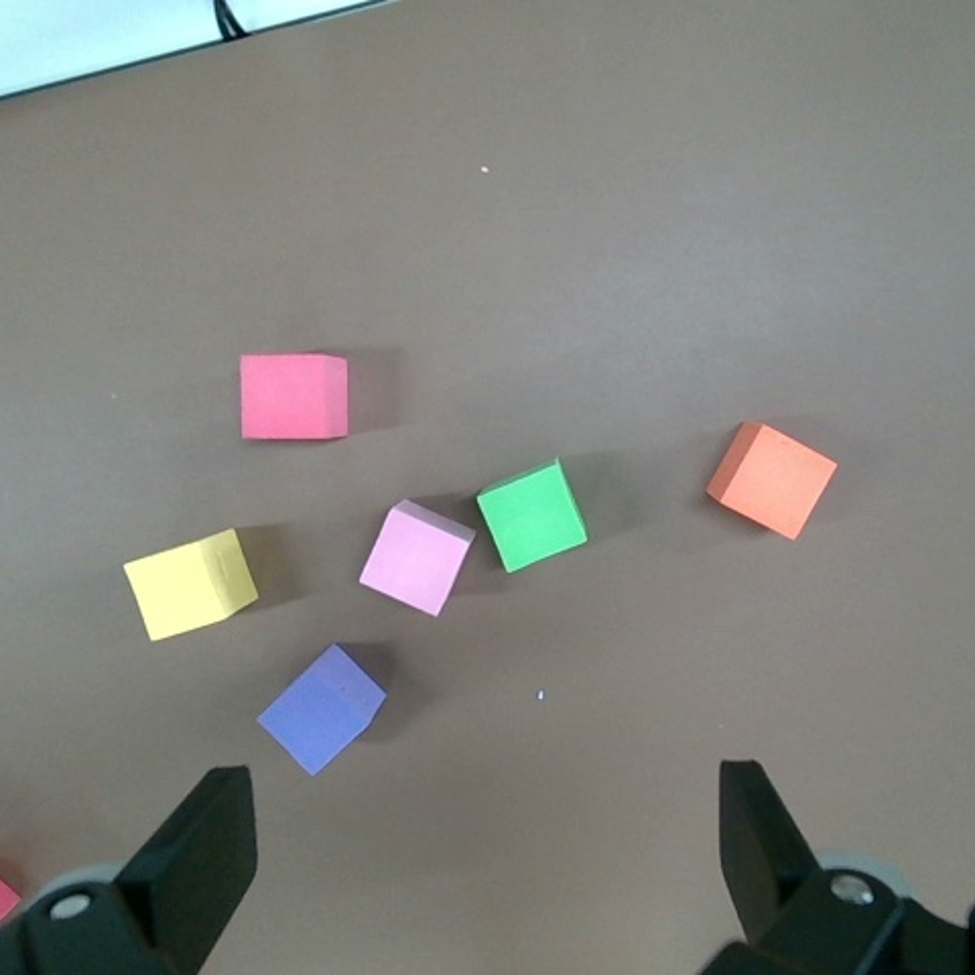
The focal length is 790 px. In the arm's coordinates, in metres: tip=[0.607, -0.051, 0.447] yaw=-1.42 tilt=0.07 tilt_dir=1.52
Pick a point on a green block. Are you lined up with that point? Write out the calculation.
Green block: at (531, 512)
Spot straight below the gripper: (555, 517)
Gap right in the picture ≈ -0.017 m
Gap up in the picture ≈ 0.005 m
Picture right, in the arm's axes = (cos(yaw), sin(yaw)) = (cos(-1.42), sin(-1.42)) = (0.150, -0.989)
Picture up, in the arm's axes = (-sin(yaw), cos(yaw)) = (0.989, 0.150)
Move = gap right × picture right + gap up × picture up = -0.017 × (0.150, -0.989) + 0.005 × (0.989, 0.150) = (0.002, 0.018) m
Target = tip + move = (0.607, -0.051) + (0.002, 0.018) = (0.609, -0.033) m
Distance to move = √(0.002² + 0.018²) = 0.018 m
Lined up (within 0.02 m)? 0.018 < 0.02, so yes
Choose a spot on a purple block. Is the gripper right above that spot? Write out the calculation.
Purple block: at (334, 701)
Spot straight below the gripper: (555, 517)
Gap right in the picture ≈ -0.164 m
Gap up in the picture ≈ -0.135 m
Picture right, in the arm's axes = (cos(yaw), sin(yaw)) = (cos(-1.42), sin(-1.42)) = (0.150, -0.989)
Picture up, in the arm's axes = (-sin(yaw), cos(yaw)) = (0.989, 0.150)
Move = gap right × picture right + gap up × picture up = -0.164 × (0.150, -0.989) + (-0.135) × (0.989, 0.150) = (-0.158, 0.142) m
Target = tip + move = (0.607, -0.051) + (-0.158, 0.142) = (0.449, 0.091) m
Distance to move = √((-0.158)² + 0.142²) = 0.212 m
Lined up (within 0.02 m)? 0.212 ≥ 0.02, so no
